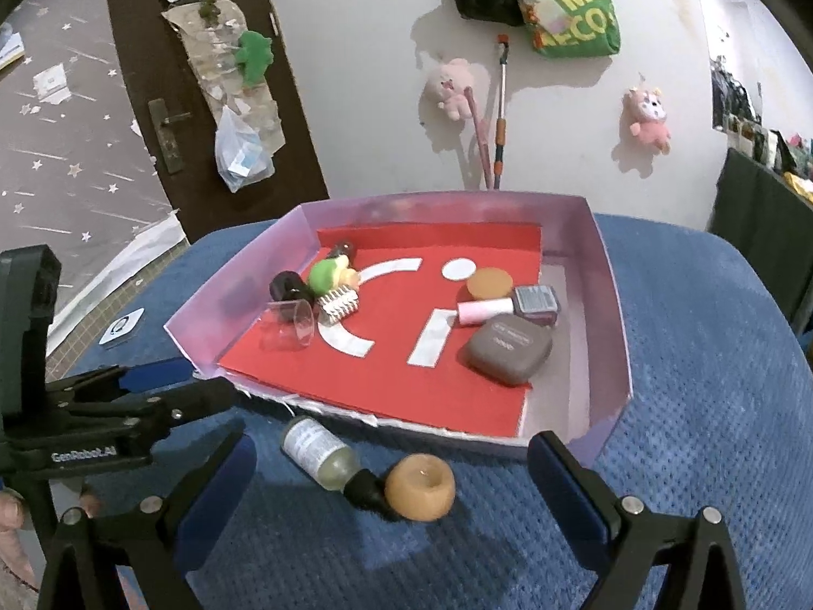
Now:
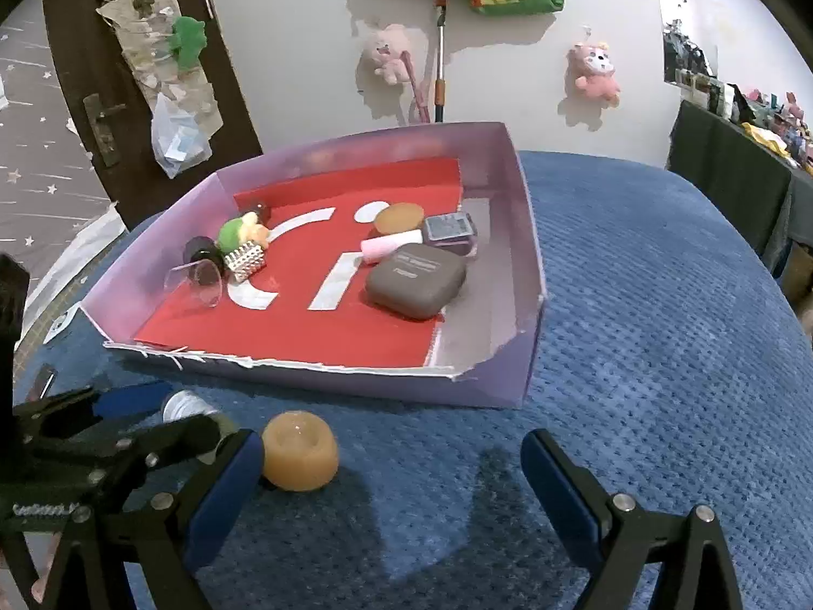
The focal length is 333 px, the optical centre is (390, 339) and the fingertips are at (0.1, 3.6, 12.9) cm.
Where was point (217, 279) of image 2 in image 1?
[309, 318]
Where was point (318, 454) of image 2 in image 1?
[439, 492]
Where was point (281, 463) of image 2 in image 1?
[408, 497]
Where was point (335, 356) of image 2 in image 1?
[442, 417]
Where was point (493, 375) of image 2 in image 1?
[581, 447]
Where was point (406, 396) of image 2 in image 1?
[501, 454]
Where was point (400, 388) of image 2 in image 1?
[505, 450]
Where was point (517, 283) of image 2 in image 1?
[591, 356]
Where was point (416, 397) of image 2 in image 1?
[509, 455]
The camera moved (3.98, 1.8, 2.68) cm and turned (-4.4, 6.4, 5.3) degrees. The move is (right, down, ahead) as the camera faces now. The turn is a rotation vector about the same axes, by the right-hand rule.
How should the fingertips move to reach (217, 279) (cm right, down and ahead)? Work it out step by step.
In image 1: (309, 318)
Lens distortion: too large to triangulate
Depth by eye: about 24.3 cm
Right of the camera: about -14.2 cm
Down from the camera: about -4.9 cm
Offset = (right, down, depth) - fingertips = (-14.2, -4.9, 24.3) - (0.1, 3.6, 12.9) = (-14.3, -8.5, 11.4) cm
Between the fingers? no
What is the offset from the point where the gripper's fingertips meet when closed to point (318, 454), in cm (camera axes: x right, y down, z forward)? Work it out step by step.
In image 1: (439, 492)
Lens distortion: too large to triangulate
Depth by eye: about 12.3 cm
Right of the camera: about -2.8 cm
Down from the camera: about 4.5 cm
Offset = (right, down, depth) - fingertips = (-2.8, 4.5, 12.3) - (0.1, 3.6, 12.9) = (-2.9, 0.9, -0.6) cm
Between the fingers? maybe
